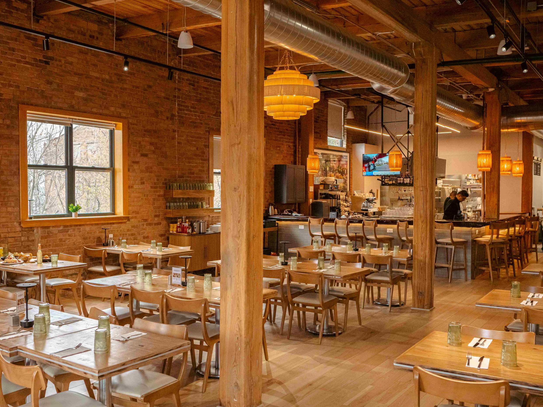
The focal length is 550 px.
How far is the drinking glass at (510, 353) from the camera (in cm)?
321.3
